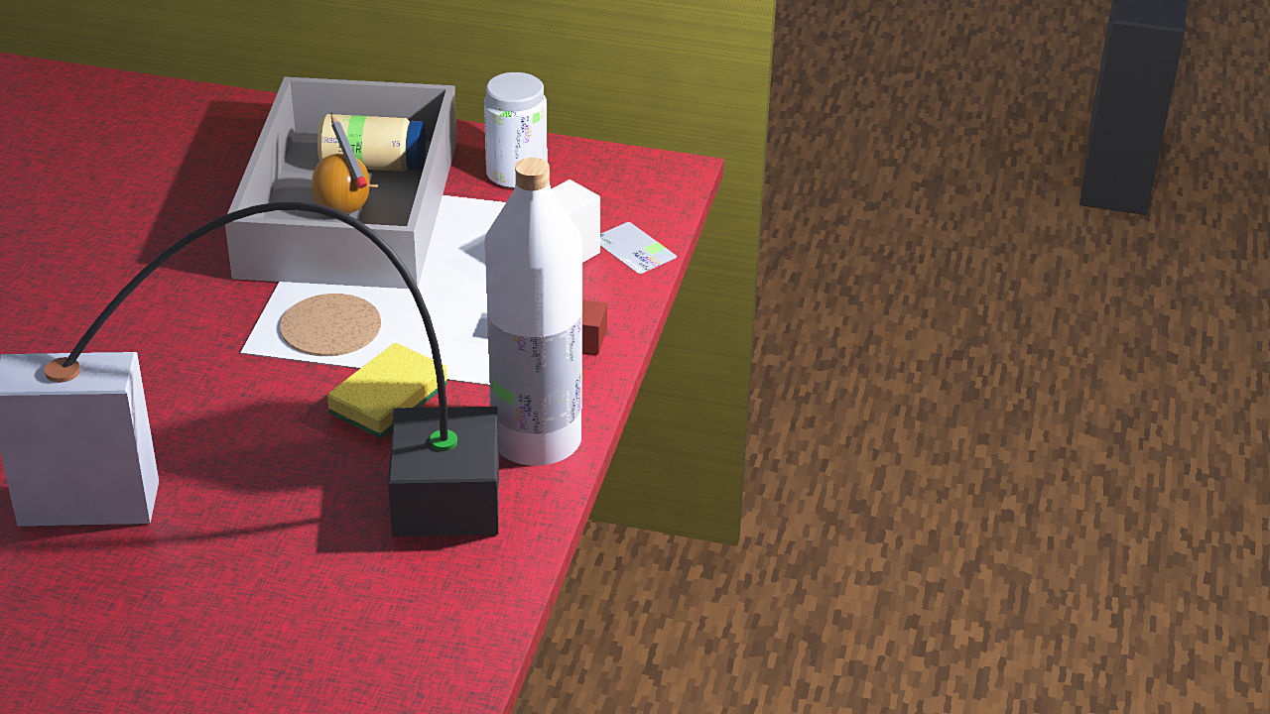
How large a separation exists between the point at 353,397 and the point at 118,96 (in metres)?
0.703

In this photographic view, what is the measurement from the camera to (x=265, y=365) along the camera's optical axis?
2047 millimetres

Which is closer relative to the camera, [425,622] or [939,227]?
[425,622]

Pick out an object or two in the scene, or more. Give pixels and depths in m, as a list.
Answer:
- pencil [348,153]: 2.212 m
- sponge [384,389]: 1.975 m

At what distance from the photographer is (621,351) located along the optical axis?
207.5cm

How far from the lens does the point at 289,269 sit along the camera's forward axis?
2146mm

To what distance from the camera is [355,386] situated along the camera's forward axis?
77.89 inches

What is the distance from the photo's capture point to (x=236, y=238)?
2.126 metres

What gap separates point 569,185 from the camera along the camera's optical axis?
217.8 cm

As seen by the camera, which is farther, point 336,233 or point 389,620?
point 336,233

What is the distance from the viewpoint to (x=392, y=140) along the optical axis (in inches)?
89.94

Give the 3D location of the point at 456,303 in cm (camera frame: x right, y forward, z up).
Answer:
(-18.8, 213.1, 5.6)

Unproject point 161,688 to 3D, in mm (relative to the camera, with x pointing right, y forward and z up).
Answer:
(-399, 1699, -280)

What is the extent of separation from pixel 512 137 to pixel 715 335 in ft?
2.144

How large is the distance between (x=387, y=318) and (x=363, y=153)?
0.268 m

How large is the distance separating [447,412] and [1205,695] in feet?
4.681

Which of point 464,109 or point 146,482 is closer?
point 146,482

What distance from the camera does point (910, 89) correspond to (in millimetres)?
4141
